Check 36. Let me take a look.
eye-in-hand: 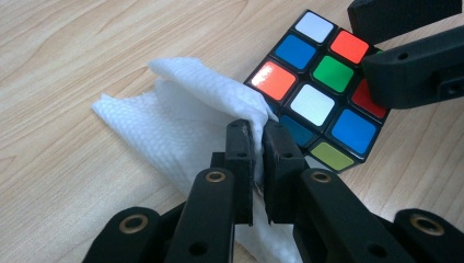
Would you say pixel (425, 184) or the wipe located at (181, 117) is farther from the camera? The more distant is pixel (425, 184).
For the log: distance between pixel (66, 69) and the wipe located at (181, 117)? Approximately 0.098 m.
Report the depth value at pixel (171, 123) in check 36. Roughly 0.115 m.
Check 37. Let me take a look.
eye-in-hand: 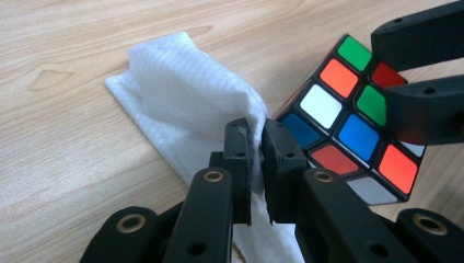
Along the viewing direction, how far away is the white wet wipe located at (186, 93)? Somewhere near 0.096 m.
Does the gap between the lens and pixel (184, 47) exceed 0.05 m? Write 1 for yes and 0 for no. 1
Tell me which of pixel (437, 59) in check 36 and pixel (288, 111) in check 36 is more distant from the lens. I'd go with pixel (288, 111) in check 36.
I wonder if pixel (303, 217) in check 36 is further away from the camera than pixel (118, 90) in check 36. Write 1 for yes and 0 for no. 0
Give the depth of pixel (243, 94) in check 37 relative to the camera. Estimated at 0.087 m.
